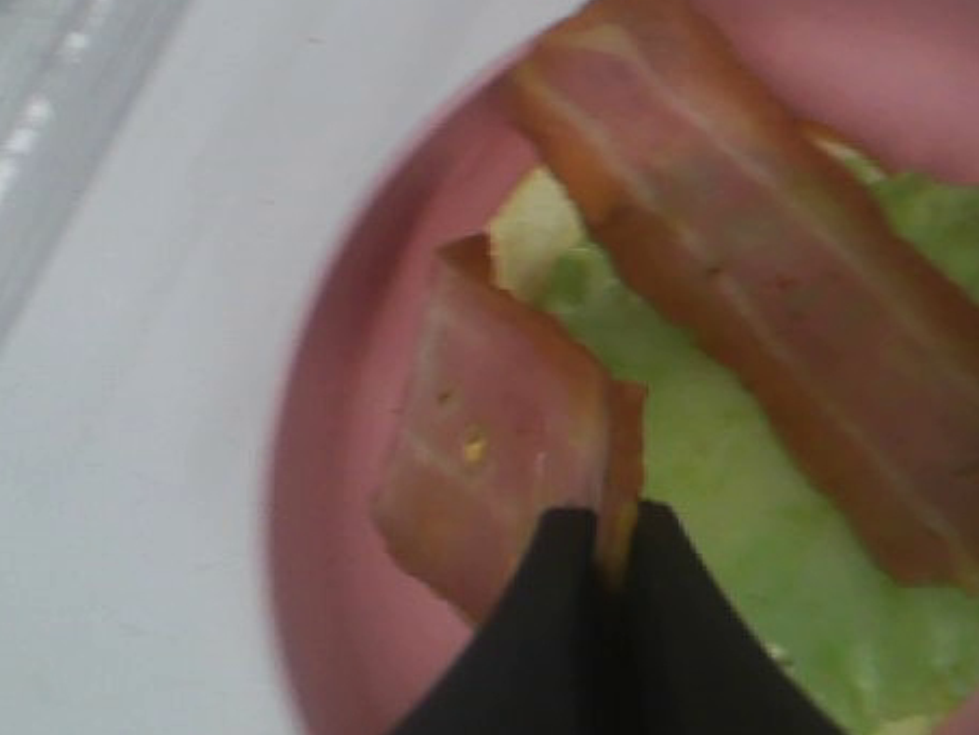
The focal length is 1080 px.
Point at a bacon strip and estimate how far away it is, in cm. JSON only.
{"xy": [917, 409], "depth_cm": 20.1}
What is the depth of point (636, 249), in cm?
21.0
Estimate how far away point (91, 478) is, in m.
0.25
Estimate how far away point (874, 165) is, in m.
0.21
